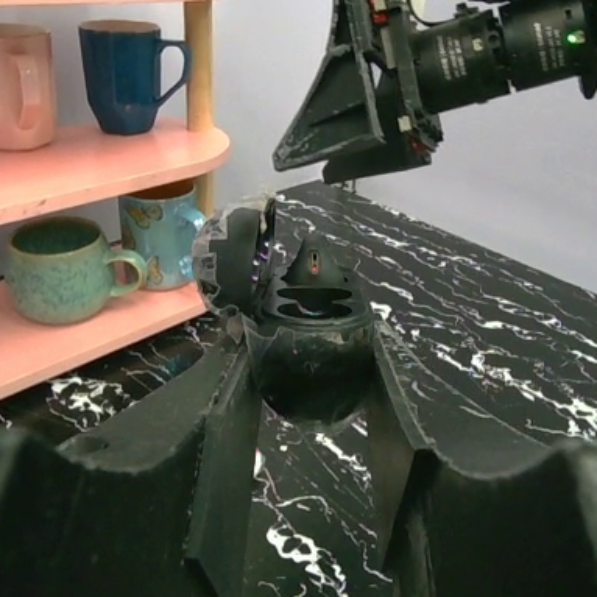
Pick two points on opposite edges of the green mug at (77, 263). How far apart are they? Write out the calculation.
Real size ≈ 11.5 cm
Opposite edges: (8, 287), (121, 249)
Size in the image = √((121 − 8)² + (287 − 249)²) = 119 px
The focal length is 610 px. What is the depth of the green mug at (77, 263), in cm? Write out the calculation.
Depth = focal length × real size / size in the image = 610 × 11.5 / 119 = 58.9 cm
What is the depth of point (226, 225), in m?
0.115
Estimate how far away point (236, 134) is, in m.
0.952
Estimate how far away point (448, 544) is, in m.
0.052
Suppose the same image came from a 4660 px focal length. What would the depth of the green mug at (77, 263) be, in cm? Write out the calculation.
Depth = focal length × real size / size in the image = 4660 × 11.5 / 119 = 450.3 cm
